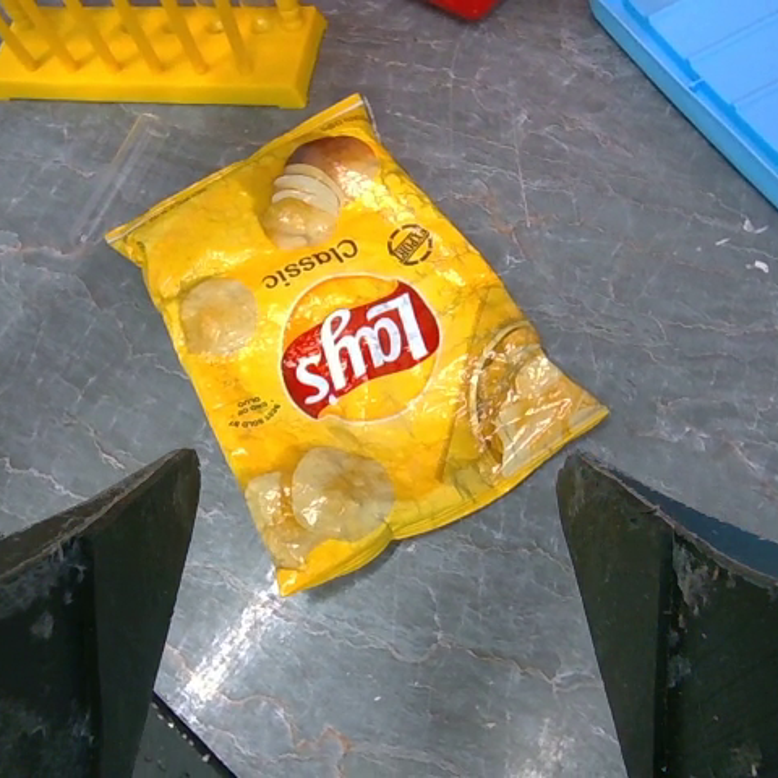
**Question:** How far forward until the jaws are level with the yellow test tube rack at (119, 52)? In m, please. Tell me briefly.
**Answer:** Something like 0.376 m.

**Question:** The yellow test tube rack, left or right of the fingertips, and how much? In m, please. Tell me briefly.
**Answer:** About 0.176 m left.

